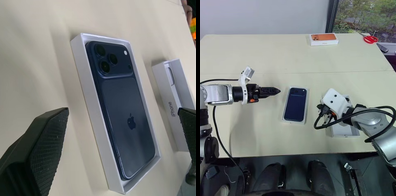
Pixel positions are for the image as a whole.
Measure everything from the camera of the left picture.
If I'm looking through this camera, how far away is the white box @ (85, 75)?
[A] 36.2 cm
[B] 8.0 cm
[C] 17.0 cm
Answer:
[C] 17.0 cm
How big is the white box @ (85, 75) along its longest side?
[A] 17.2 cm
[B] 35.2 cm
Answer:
[A] 17.2 cm
